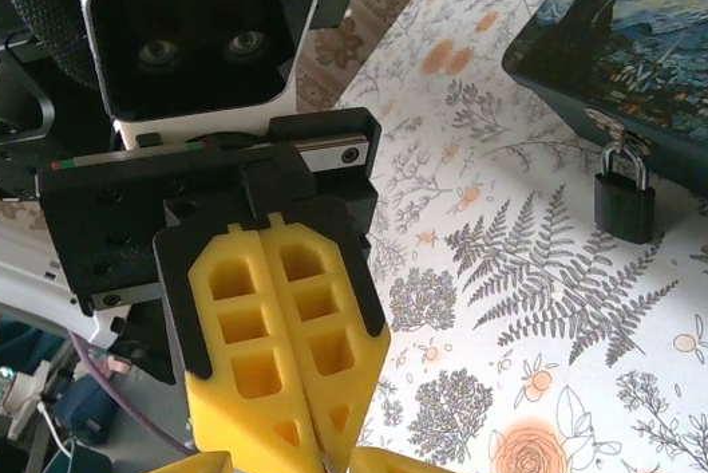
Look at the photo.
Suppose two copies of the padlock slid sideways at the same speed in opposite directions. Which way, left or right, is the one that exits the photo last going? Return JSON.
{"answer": "left"}
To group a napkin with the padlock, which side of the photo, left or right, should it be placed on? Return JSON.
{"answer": "right"}
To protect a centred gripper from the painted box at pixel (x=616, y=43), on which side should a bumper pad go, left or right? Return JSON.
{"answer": "right"}
